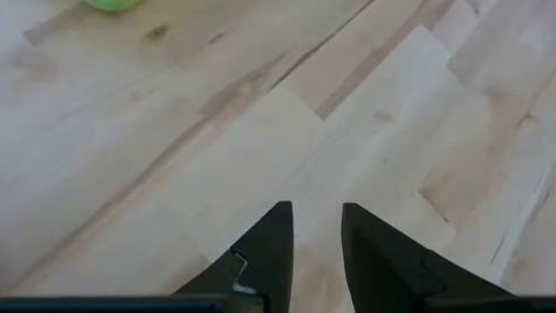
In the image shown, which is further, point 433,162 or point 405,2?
point 405,2

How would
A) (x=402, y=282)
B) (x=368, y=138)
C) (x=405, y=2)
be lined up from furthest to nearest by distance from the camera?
(x=405, y=2), (x=368, y=138), (x=402, y=282)

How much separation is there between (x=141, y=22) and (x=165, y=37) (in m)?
0.020

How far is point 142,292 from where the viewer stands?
206 millimetres

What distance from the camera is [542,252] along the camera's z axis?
11.64 inches

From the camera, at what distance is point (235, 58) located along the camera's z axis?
0.273 m

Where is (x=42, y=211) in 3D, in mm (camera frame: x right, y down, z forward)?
(-129, 30, 205)

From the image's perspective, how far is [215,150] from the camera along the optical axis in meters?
0.245

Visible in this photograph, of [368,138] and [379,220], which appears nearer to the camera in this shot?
[379,220]

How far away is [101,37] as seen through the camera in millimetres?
248

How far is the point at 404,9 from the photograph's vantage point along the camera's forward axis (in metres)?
0.343

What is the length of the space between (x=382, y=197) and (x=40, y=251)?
8.46 inches

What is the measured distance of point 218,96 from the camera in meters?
0.259

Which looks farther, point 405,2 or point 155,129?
point 405,2

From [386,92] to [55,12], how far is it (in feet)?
0.807

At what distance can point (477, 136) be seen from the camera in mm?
317

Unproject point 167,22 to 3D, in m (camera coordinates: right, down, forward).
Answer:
(-0.079, -0.096, 0.267)

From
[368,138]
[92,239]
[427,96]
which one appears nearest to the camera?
[92,239]

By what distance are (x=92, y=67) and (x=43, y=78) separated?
0.095 feet

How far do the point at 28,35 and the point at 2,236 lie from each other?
12.5 cm

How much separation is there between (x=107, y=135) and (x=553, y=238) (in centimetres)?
35.1

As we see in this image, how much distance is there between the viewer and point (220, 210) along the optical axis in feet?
0.765

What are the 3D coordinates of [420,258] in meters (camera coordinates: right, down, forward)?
(0.027, 0.019, 0.071)
